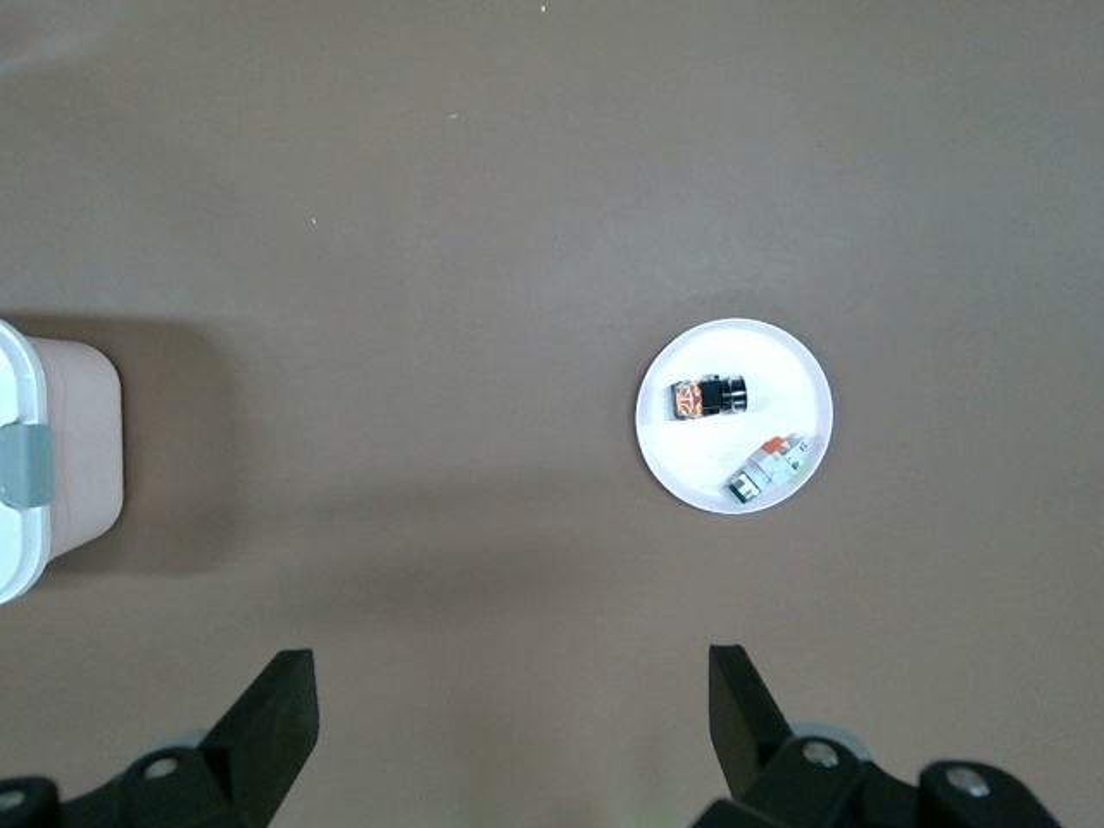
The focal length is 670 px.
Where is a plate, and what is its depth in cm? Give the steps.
Position in the image: (692, 456)
Edge pixels: (635, 416), (832, 416)
Size in the image = 832 - 635 = 197 px
Real size ≈ 18.6 cm
Depth = focal length × real size / size in the image = 670 × 18.6 / 197 = 63.3 cm
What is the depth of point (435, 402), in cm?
65.2
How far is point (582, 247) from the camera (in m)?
0.64
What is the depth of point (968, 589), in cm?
65.2
